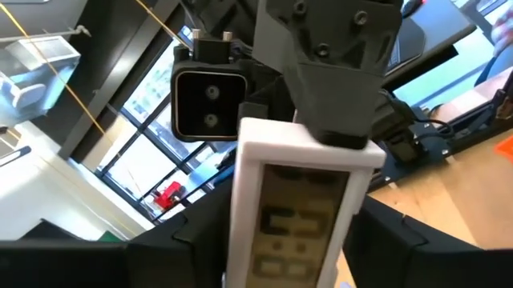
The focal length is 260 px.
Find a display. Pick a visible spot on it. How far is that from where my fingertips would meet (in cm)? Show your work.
Where the fingertips would meet: pixel (283, 191), depth ≈ 11.0 cm
Display: pixel (301, 194), depth ≈ 6.9 cm
Ahead = object depth - fingertip depth = 6.9 - 11.0 = -4.1 cm
Right of the fingertips ≈ 0.1 cm
Down from the fingertips ≈ -0.6 cm
Total distance = √(ahead² + right² + down²) = √((-4.1)² + 0.1² + (-0.6)²) = 4.1 cm
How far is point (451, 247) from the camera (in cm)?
5.7
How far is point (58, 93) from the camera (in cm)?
333.1
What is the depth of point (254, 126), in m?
0.070
